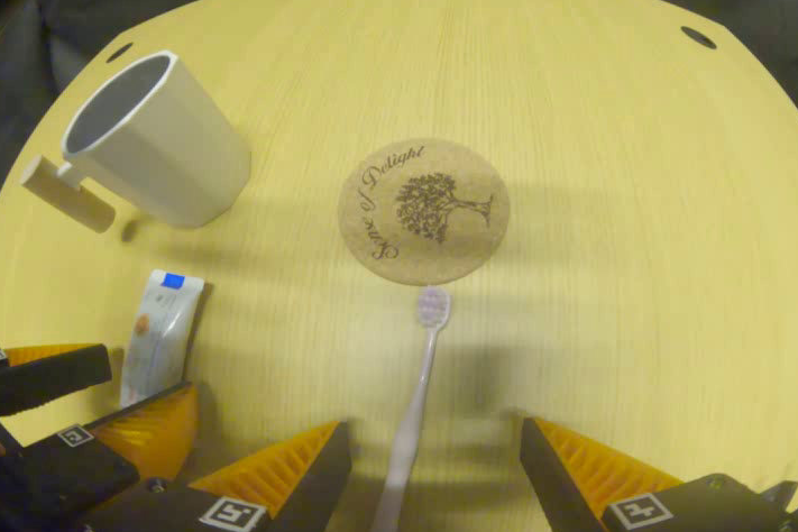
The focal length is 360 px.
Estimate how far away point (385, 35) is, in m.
0.248
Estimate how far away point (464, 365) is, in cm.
17.7
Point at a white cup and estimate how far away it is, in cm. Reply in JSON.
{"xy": [149, 140], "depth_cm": 11.4}
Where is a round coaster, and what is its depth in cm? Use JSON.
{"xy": [423, 208], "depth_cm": 19.6}
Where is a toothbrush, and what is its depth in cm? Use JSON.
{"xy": [433, 303], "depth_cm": 18.5}
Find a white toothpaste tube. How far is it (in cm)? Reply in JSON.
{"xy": [154, 359], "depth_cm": 15.6}
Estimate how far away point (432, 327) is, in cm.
18.1
